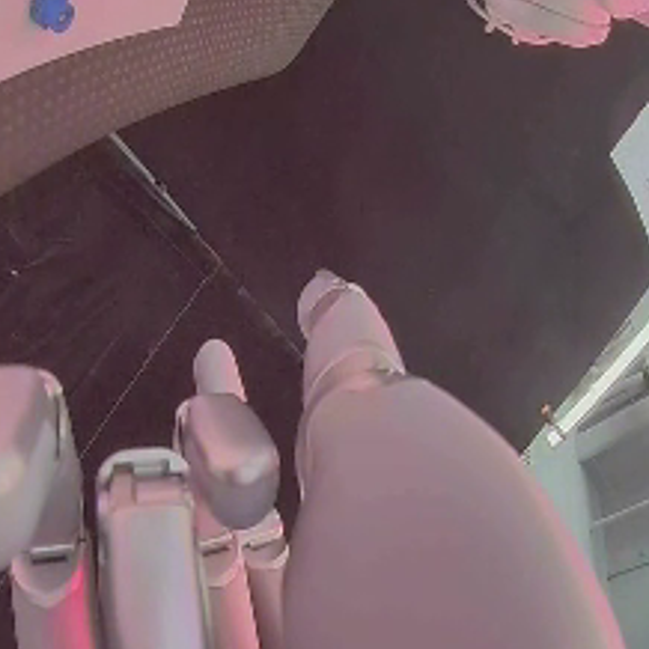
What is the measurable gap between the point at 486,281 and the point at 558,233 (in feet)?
0.734

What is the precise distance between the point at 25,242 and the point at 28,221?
0.037m

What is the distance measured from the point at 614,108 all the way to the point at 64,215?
130.2 centimetres

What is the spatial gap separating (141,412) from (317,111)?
0.642 m

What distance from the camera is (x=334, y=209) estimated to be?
95.3 centimetres

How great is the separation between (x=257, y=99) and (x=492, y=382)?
2.746 ft

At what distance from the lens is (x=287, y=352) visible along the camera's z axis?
3.358 ft

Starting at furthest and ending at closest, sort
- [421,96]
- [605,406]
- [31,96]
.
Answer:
[605,406] > [421,96] > [31,96]

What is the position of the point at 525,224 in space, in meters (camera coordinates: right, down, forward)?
(0.503, -0.219, 0.947)

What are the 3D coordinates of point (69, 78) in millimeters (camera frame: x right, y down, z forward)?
(-183, -153, 249)

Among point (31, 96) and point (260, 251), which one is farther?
point (260, 251)

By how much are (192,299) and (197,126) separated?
0.327 m

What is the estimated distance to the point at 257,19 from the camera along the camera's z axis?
46.1cm

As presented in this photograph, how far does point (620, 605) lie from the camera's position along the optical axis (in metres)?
1.949

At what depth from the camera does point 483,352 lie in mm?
1034

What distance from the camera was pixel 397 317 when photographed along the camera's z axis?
1.011 meters

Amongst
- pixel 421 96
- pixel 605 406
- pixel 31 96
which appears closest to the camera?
pixel 31 96

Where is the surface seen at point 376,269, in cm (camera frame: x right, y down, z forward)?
(12.7, -10.9, 98.7)

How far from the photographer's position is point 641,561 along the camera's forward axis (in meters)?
1.974

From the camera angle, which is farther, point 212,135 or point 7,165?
point 212,135

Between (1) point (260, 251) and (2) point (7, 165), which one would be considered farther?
(1) point (260, 251)

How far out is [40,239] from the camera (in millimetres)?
669

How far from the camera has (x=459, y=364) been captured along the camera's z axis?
3.426ft
